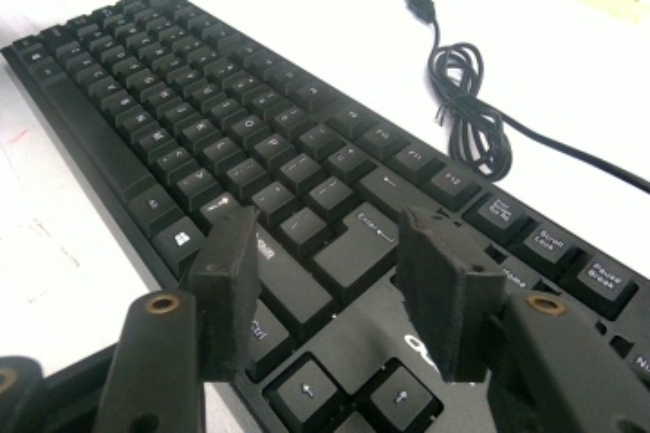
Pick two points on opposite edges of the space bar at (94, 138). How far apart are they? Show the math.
Actual size ≈ 1.6 cm
Opposite edges: (83, 147), (111, 127)
Size in pixels = √((111 - 83)² + (147 - 127)²) = 34 px
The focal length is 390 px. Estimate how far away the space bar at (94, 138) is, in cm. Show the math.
Distance from the camera = focal length · actual size / size in pixels = 390 · 1.6 / 34 = 18.4 cm
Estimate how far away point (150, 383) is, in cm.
5.4
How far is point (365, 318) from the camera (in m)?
0.130
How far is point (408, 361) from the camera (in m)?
0.121
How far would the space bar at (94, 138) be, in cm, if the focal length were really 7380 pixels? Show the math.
Distance from the camera = focal length · actual size / size in pixels = 7380 · 1.6 / 34 = 347.3 cm
